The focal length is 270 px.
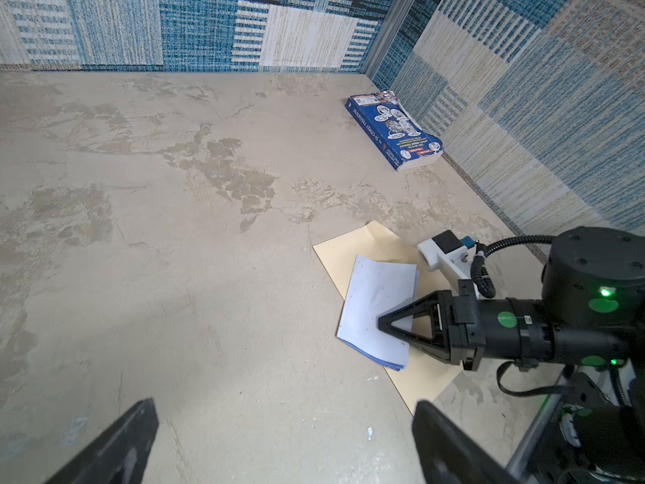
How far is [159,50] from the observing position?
44.7 cm

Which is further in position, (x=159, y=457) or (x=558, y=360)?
(x=558, y=360)

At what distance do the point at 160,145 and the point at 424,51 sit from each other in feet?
2.167

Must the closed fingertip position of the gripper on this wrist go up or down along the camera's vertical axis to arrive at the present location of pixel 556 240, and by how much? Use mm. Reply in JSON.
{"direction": "up", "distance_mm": 50}

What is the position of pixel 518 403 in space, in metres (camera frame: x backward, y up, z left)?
(-0.395, -0.194, -0.248)

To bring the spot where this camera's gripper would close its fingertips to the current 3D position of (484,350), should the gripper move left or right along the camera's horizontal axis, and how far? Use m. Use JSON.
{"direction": "right", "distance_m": 0.174}

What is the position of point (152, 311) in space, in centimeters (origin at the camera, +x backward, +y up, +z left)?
(-25.7, -6.6, 17.5)

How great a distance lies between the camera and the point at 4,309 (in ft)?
0.670

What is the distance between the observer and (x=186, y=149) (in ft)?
1.241

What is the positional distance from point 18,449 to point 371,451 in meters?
0.298

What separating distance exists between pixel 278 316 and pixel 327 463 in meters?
0.135

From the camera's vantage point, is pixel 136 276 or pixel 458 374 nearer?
pixel 136 276

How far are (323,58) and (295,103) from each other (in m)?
0.215

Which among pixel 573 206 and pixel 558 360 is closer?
pixel 558 360

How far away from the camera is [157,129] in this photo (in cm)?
37.4

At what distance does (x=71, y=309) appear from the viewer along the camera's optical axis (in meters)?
0.226

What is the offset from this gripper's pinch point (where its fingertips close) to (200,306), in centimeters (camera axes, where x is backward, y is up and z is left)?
(-18.4, -1.7, 11.9)

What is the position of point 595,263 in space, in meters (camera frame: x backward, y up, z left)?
(-0.242, -0.015, -0.207)

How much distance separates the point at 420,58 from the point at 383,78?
0.365ft

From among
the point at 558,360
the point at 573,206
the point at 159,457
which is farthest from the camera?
the point at 573,206

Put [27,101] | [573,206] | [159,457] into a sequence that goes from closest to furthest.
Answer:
[159,457] < [27,101] < [573,206]

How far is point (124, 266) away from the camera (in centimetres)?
26.5

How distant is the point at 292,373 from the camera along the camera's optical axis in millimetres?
288

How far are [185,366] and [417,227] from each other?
0.413m

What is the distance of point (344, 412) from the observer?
0.292 metres

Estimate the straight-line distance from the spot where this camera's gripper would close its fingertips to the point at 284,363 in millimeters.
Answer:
209

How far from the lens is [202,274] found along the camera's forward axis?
29.7 cm
